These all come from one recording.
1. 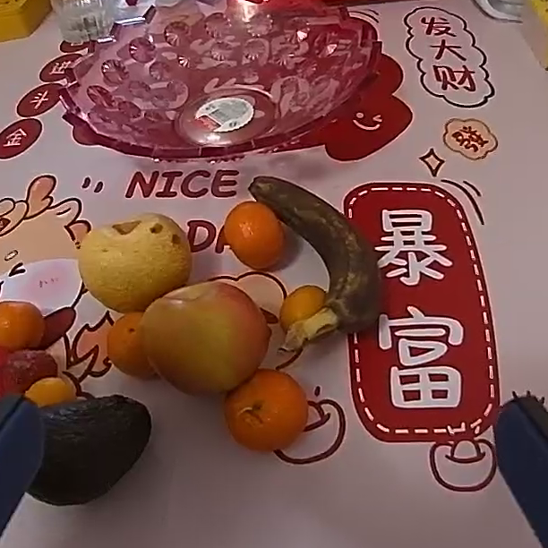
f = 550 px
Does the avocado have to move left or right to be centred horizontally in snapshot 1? right
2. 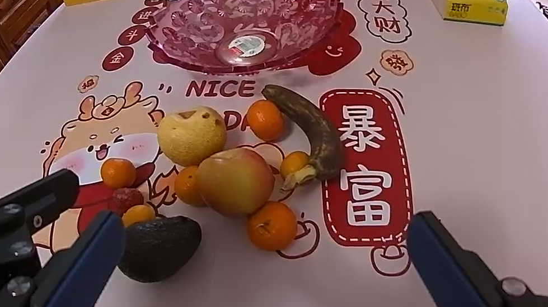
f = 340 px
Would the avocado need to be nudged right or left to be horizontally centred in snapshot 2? right
